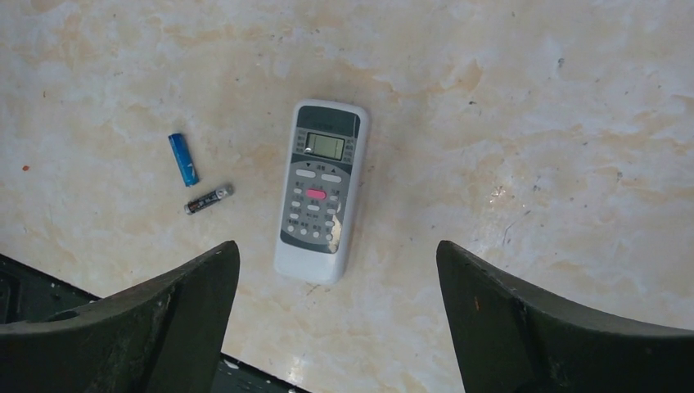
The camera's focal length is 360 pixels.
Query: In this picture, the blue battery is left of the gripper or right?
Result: Left!
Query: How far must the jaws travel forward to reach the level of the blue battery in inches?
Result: It's 5.3 in.
